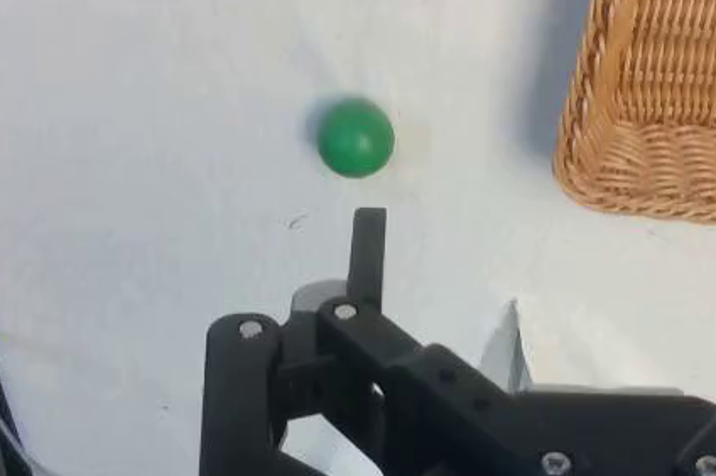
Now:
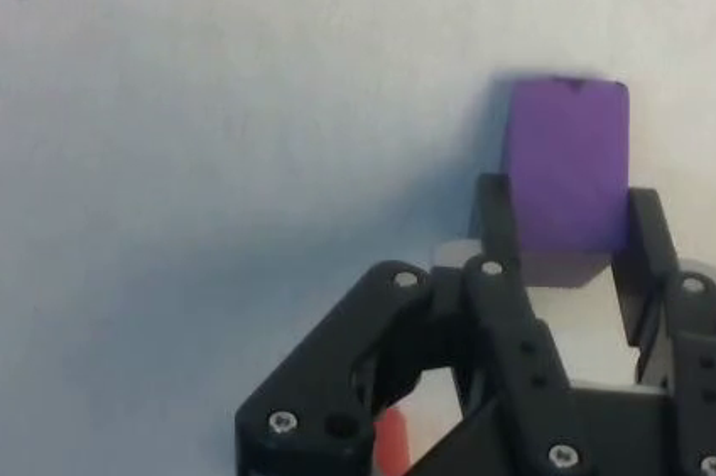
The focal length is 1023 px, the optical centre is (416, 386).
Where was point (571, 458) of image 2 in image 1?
moved
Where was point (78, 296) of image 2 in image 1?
out of view
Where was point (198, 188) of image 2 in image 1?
out of view
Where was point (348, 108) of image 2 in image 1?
out of view
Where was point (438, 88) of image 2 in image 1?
out of view
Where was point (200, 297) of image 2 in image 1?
out of view
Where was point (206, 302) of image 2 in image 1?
out of view
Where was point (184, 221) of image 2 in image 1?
out of view
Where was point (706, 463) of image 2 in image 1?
moved
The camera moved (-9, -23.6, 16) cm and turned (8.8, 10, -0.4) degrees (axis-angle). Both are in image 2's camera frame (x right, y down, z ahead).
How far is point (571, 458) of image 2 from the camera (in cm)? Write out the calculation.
In image 1: it moved, so can't triangulate
Estimated depth: about 13.9 cm
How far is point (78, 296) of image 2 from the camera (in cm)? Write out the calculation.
In image 1: out of view, so can't triangulate
Estimated depth: about 28.4 cm
